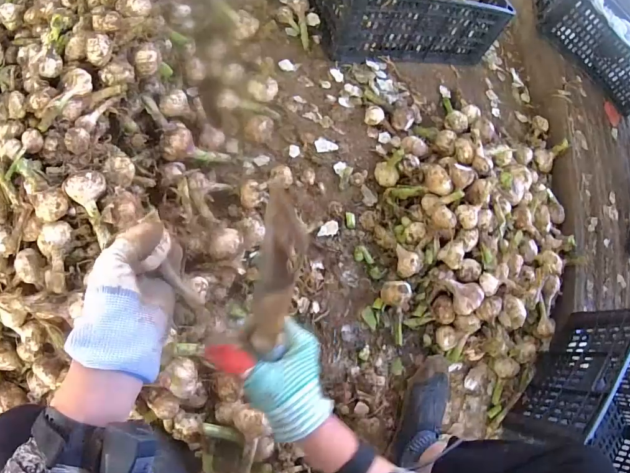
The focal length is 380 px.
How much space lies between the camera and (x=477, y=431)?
672mm

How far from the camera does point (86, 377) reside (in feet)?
0.714

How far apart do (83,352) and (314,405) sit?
0.617 ft

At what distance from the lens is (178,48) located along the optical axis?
62.6cm

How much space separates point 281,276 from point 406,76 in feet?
1.863

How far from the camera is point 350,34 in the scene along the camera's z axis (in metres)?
0.725

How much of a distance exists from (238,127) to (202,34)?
0.727ft

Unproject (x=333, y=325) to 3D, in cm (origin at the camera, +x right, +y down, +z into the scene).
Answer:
(3.4, 15.2, 64.7)

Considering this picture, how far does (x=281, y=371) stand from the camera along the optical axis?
28.8 cm

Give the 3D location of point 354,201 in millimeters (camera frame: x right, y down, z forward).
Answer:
(75, -66, 719)

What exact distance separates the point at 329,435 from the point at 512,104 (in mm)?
1011

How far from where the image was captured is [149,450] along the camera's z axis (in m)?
0.198

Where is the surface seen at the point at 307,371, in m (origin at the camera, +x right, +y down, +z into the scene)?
(-0.004, 0.112, 0.306)

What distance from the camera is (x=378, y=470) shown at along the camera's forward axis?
291 mm

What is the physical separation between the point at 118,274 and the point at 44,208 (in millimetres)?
313

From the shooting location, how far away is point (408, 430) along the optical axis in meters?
0.588

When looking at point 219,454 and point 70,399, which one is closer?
point 70,399

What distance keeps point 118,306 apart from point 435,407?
22.56 inches

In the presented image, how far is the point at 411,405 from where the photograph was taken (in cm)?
60.9
